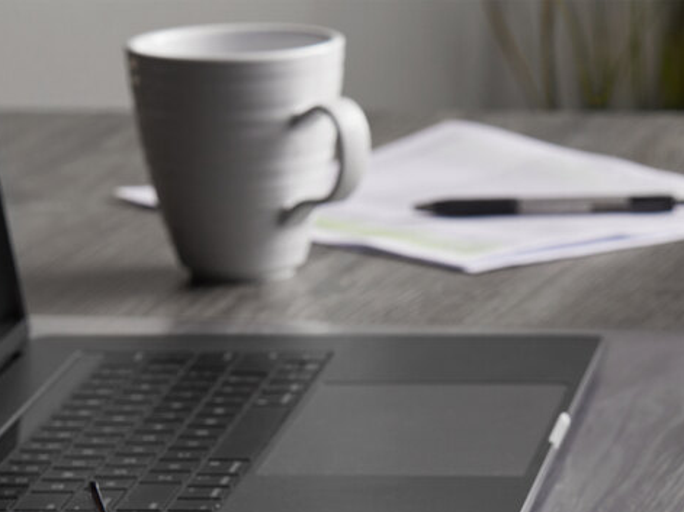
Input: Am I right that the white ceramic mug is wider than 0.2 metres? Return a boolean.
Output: False
